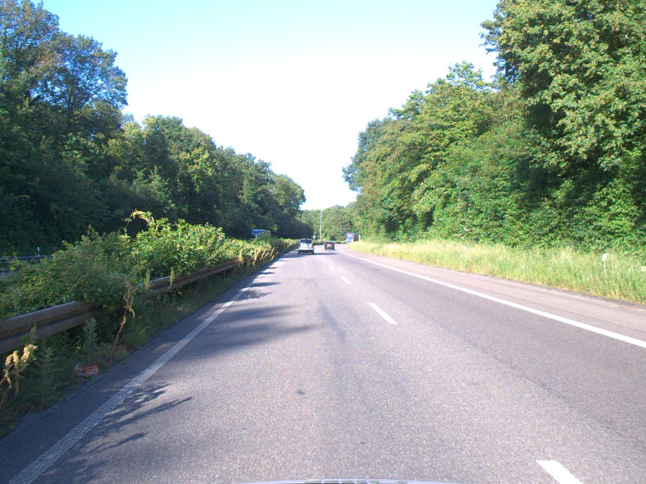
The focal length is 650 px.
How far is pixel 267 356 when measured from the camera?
8700 mm

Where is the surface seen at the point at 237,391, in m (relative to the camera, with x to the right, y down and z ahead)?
(-0.87, 1.46, 6.68)

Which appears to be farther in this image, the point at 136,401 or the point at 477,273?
the point at 477,273

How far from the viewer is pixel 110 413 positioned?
5.80 meters

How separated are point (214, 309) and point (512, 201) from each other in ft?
86.9

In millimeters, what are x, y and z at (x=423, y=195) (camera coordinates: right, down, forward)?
(9678, -4291, 62882)

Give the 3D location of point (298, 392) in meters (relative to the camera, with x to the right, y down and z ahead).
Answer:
(-0.25, 1.45, 6.61)

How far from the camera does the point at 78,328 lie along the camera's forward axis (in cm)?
843

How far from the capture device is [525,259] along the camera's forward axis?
85.9ft

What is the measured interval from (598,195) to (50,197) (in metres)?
39.4

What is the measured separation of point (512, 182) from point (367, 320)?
26.4 metres

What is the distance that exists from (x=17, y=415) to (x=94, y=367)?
1.82m

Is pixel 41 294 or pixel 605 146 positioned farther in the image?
pixel 605 146

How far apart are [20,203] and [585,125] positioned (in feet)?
128

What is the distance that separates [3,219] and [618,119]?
1464 inches

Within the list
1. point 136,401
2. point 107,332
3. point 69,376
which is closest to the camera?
point 136,401

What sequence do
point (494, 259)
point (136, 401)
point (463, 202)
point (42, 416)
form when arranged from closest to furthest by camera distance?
point (42, 416) → point (136, 401) → point (494, 259) → point (463, 202)

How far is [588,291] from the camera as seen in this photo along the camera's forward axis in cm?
1953

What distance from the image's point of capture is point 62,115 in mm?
79494

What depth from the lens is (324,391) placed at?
670 cm

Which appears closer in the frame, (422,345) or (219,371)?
(219,371)

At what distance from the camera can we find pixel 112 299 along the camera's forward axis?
28.4ft

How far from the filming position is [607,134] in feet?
84.5
